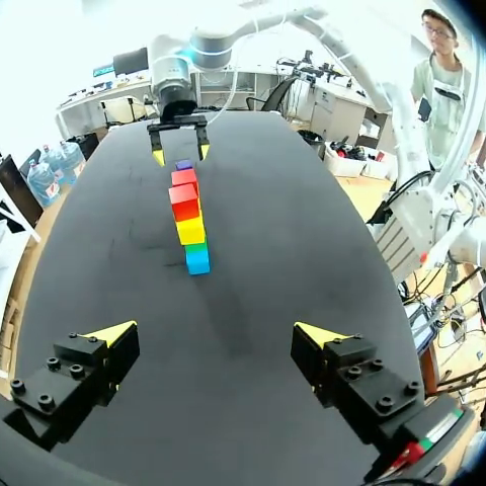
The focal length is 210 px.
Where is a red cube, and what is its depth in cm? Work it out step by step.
Location: (182, 196)
Edge pixels: (171, 205), (197, 199)
Span in pixels = sqrt((197 - 171)^2 + (205 - 199)^2) = 27 px
Physical span: about 3.0 cm
Distance = focal length * physical span / span in pixels = 210 * 3.0 / 27 = 23.3 cm
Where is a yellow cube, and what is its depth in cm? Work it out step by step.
Location: (189, 228)
Edge pixels: (178, 232), (203, 227)
Span in pixels = sqrt((203 - 178)^2 + (232 - 227)^2) = 25 px
Physical span: about 3.0 cm
Distance = focal length * physical span / span in pixels = 210 * 3.0 / 25 = 25.2 cm
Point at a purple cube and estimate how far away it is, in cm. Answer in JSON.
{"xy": [185, 164], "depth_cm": 43.3}
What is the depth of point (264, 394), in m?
0.21
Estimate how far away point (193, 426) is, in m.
0.19
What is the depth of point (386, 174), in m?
1.69
